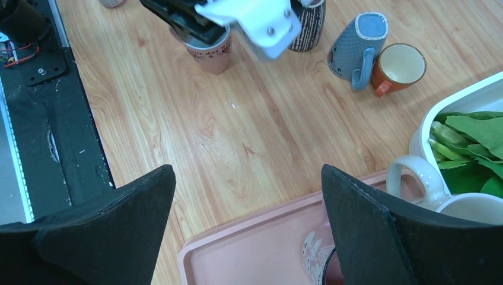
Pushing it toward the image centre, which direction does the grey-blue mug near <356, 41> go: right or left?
Left.
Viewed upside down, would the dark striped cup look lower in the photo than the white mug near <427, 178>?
Yes.
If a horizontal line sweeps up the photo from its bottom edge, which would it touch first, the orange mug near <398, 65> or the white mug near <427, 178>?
The white mug.
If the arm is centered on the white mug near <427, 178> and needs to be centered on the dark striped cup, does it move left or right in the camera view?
Left.
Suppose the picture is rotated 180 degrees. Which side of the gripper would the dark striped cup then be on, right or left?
Left.
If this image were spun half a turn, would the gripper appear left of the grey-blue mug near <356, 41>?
No.
